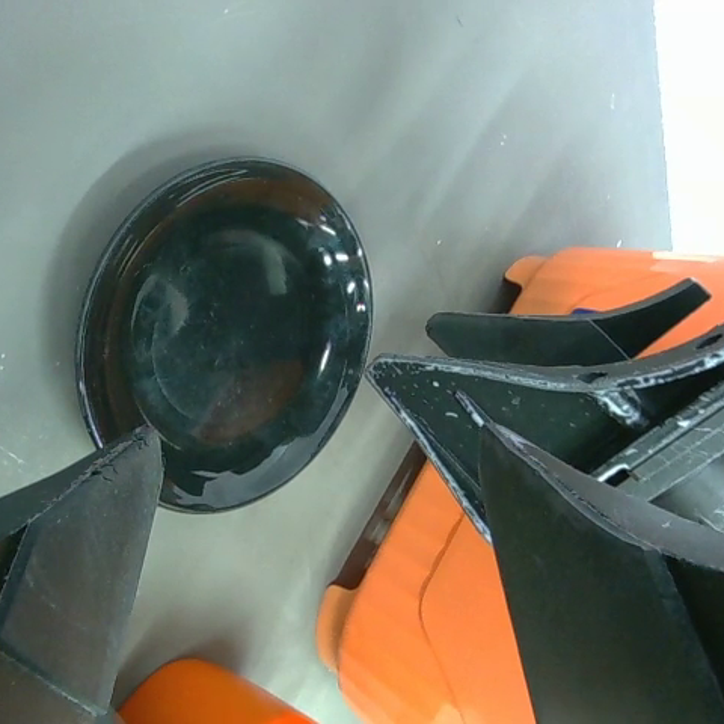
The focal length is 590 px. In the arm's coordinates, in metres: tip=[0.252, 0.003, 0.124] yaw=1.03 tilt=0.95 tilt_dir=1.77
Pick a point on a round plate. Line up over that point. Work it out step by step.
Round plate: pixel (223, 331)
Where the gripper would land: (128, 362)
Gap right in the image ≈ 0.046 m
Gap up in the image ≈ 0.003 m
Image right, in the arm's axes = (cos(yaw), sin(yaw)) = (cos(1.03), sin(1.03)) = (0.515, 0.857)
Image up, in the arm's axes = (-sin(yaw), cos(yaw)) = (-0.857, 0.515)
Move = gap right × image right + gap up × image up = 0.046 × (0.515, 0.857) + 0.003 × (-0.857, 0.515) = (0.021, 0.041) m
Goal = tip + move = (0.252, 0.003) + (0.021, 0.041) = (0.273, 0.044) m
Length of the move = √(0.021² + 0.041²) = 0.046 m
Lined up to begin with (within 0.02 m)? 0.046 ≥ 0.02, so no
